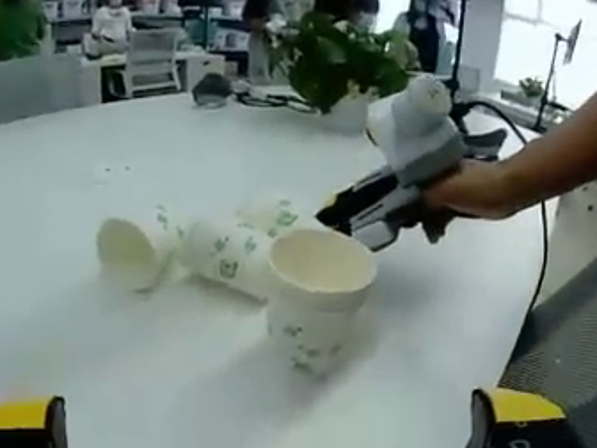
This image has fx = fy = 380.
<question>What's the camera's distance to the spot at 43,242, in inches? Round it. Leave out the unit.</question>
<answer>14</answer>
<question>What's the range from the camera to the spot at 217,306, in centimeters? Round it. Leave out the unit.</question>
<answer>33</answer>
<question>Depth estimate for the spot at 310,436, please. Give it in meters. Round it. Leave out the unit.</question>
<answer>0.22</answer>
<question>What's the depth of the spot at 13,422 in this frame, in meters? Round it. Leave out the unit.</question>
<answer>0.07</answer>
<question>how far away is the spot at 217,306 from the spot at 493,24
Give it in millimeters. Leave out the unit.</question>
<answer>6081</answer>
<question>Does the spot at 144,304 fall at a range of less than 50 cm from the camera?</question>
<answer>yes</answer>
